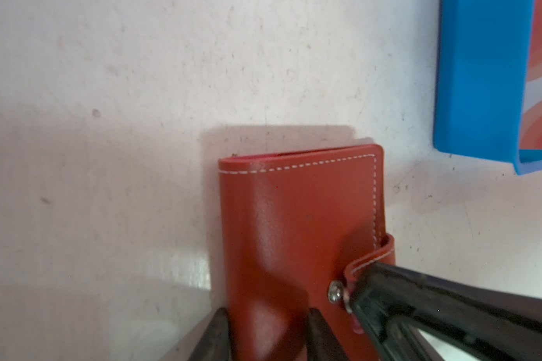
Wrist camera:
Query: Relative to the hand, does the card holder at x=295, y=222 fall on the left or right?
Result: Right.
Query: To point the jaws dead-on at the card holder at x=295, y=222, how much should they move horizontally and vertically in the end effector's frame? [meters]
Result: Right: 0.010 m and up: 0.036 m.
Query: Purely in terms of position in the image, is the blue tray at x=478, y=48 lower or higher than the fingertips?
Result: Higher.
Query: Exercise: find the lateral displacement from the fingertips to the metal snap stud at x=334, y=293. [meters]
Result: Right: 0.026 m.
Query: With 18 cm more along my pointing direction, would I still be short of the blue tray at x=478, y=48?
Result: No.
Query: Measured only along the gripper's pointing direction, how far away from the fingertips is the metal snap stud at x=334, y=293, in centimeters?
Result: 0.8 cm.
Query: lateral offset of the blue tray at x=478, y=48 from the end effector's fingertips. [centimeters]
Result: Right: 10.4 cm.
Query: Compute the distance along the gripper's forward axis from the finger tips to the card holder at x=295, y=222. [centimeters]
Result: 1.0 cm.
